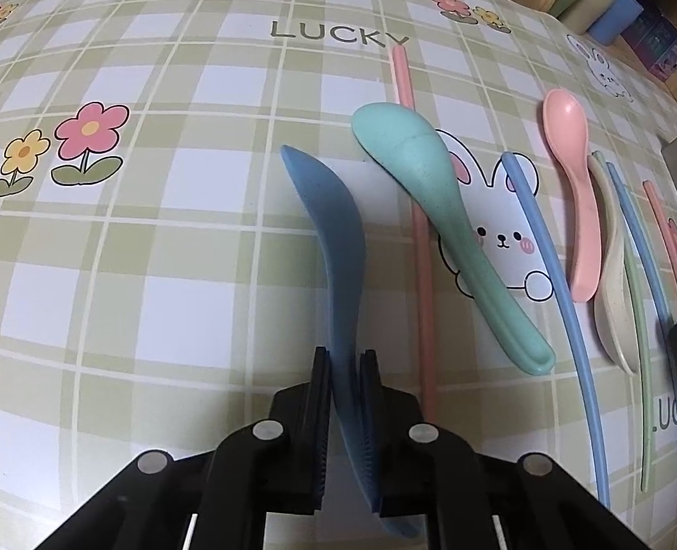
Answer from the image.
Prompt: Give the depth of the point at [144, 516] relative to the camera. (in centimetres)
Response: It's 4.9 centimetres away.

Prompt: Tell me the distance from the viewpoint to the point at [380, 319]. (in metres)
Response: 0.142 metres from the camera.

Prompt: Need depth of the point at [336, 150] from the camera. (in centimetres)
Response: The camera is 16.8 centimetres from the point at [336, 150].

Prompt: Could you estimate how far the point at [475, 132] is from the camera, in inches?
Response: That's 7.7 inches.

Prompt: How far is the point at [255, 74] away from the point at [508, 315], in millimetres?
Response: Roughly 174 millimetres in a straight line.

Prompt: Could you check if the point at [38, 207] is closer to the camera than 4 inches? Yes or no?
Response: no

